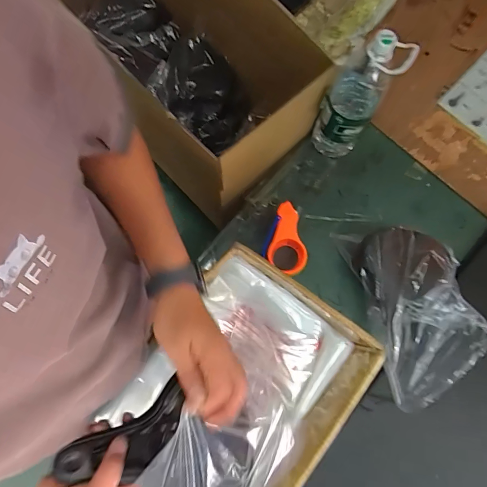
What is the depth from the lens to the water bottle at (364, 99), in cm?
70.2
